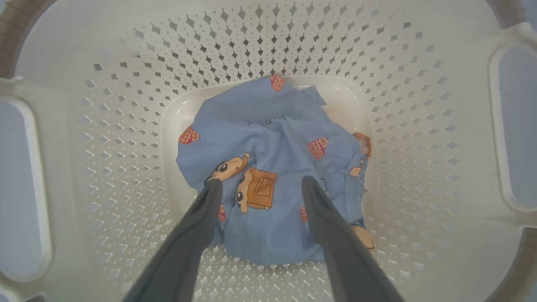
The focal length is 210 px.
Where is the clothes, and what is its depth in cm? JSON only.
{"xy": [268, 139], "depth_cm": 18.8}
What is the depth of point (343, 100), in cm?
23.4
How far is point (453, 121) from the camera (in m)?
0.143
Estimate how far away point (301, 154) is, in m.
0.181
